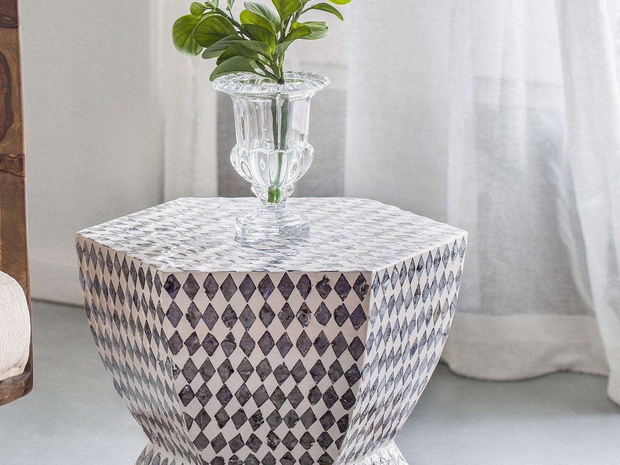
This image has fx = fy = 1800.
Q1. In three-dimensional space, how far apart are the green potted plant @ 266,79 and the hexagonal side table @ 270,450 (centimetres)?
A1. 39.2 centimetres

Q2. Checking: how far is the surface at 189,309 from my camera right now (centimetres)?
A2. 181.0 centimetres

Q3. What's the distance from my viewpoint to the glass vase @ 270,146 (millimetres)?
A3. 1918 millimetres

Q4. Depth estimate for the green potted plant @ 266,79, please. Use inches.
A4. 75.2 inches

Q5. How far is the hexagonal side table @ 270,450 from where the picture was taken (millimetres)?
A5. 1879 millimetres

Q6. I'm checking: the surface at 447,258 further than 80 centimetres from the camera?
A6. Yep

